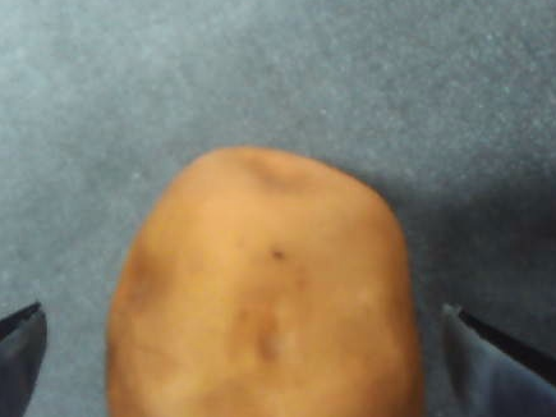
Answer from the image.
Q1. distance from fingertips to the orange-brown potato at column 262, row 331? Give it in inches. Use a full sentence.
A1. Right now, the orange-brown potato at column 262, row 331 is 1.6 in from the gripper tips.

